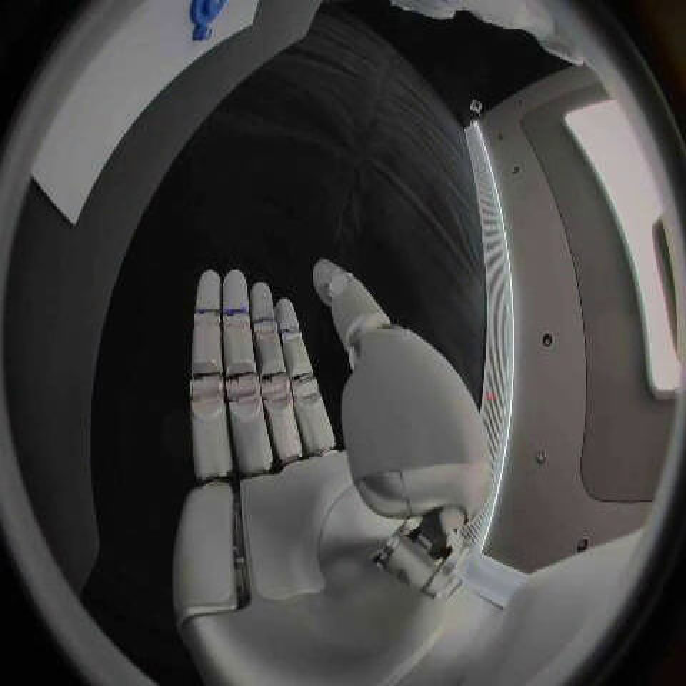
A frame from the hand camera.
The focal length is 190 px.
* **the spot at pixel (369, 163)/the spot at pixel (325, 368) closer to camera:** the spot at pixel (325, 368)
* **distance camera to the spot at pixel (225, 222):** 48.5 centimeters
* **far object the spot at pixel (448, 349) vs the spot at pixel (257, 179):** the spot at pixel (448, 349)
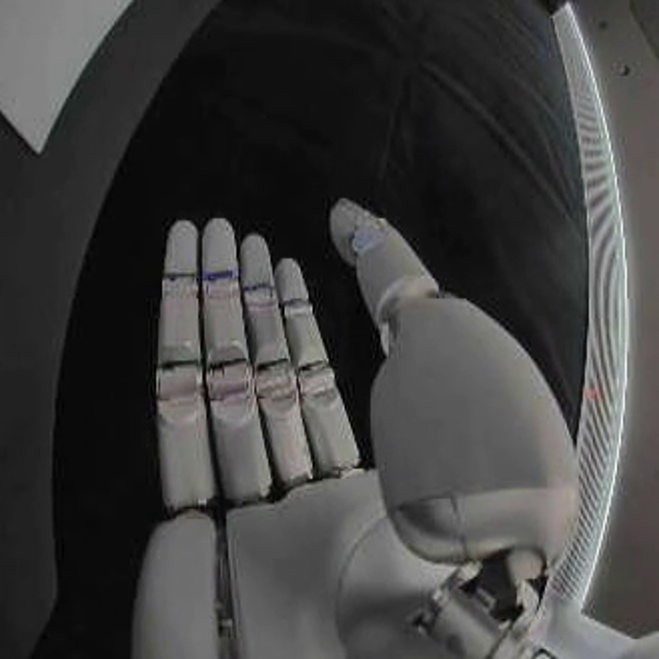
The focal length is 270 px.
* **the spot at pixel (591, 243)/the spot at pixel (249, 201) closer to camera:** the spot at pixel (249, 201)
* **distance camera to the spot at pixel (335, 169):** 61.7 centimeters
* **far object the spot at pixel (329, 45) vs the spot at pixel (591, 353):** the spot at pixel (591, 353)
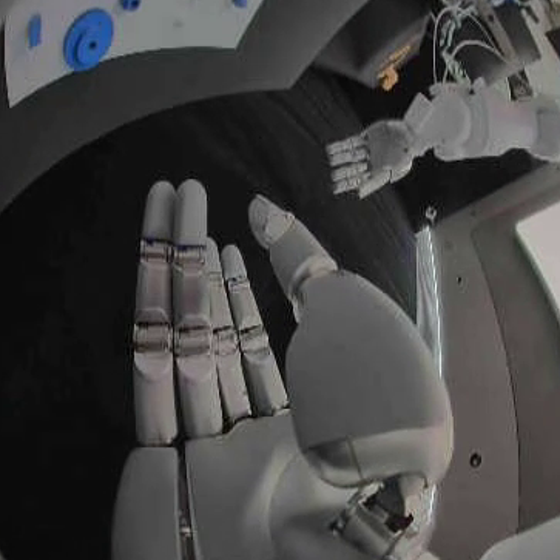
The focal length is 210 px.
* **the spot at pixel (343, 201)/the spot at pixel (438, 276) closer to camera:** the spot at pixel (343, 201)
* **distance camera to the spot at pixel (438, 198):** 207.3 centimeters
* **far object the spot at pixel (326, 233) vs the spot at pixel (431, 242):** the spot at pixel (431, 242)
